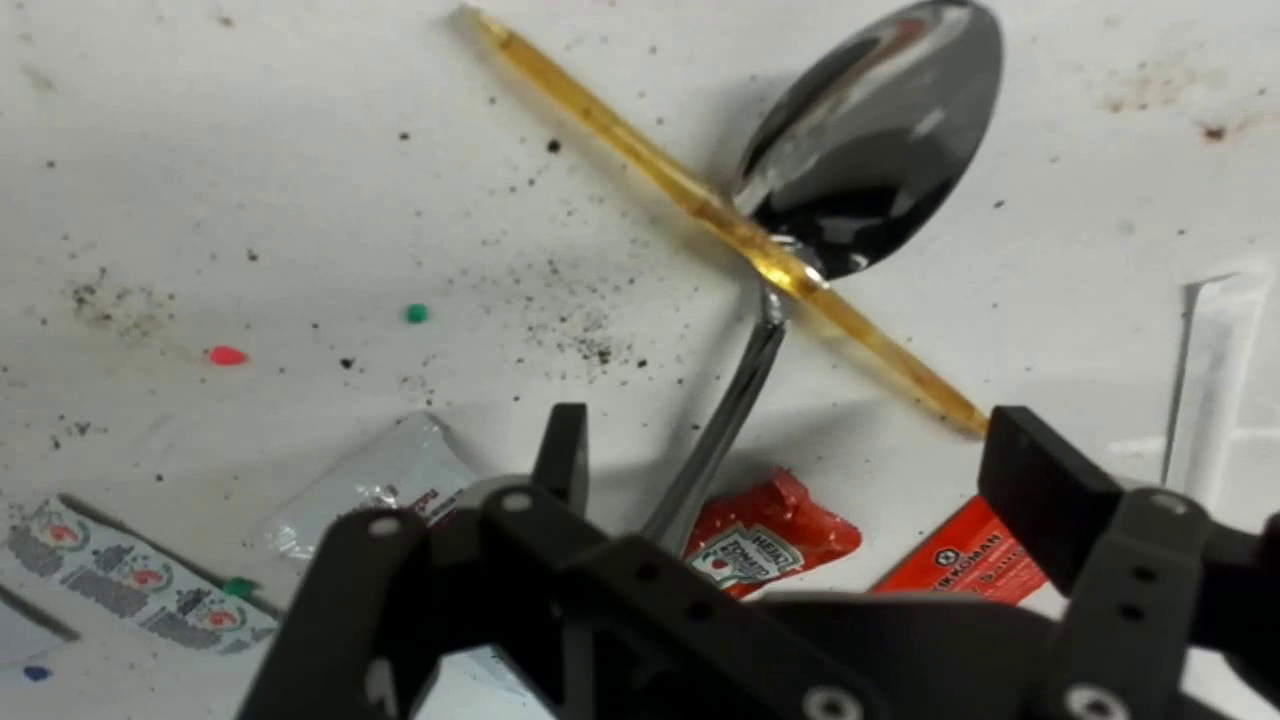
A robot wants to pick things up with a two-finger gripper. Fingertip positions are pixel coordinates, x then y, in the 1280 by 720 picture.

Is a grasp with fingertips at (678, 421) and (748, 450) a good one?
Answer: Yes

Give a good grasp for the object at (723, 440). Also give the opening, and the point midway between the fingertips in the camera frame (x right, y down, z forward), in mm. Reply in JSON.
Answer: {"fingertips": [[661, 417], [766, 453]], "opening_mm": 31, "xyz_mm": [18, 19, 193]}

